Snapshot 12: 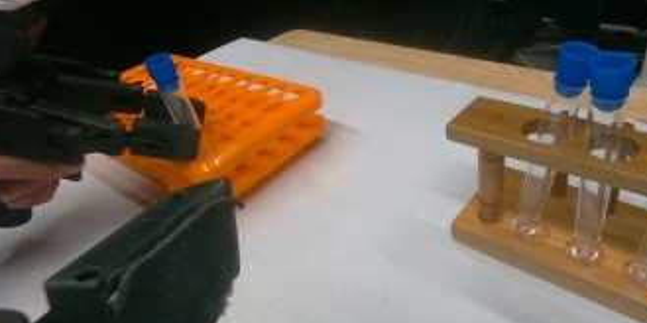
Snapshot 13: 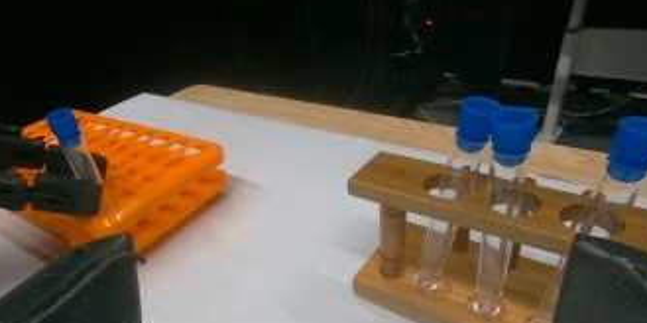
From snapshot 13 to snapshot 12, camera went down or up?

down

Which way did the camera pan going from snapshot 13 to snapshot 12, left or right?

left

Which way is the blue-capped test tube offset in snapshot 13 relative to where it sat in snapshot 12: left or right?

left

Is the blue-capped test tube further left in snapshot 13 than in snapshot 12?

yes

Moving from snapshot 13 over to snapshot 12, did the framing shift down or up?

down

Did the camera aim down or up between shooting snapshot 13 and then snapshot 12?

down

